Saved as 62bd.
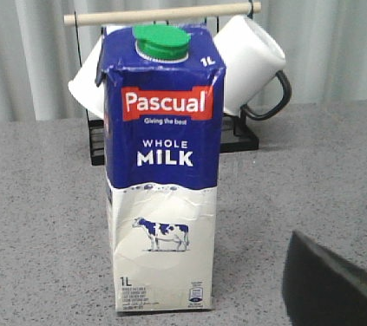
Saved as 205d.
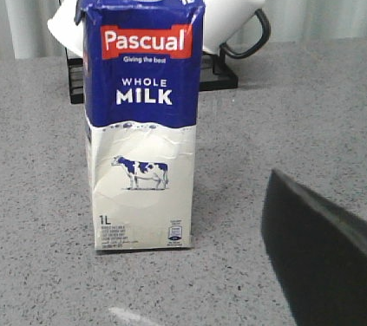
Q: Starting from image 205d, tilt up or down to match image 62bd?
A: up
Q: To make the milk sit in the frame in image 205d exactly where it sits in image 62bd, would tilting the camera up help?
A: yes
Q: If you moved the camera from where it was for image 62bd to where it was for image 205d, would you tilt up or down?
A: down
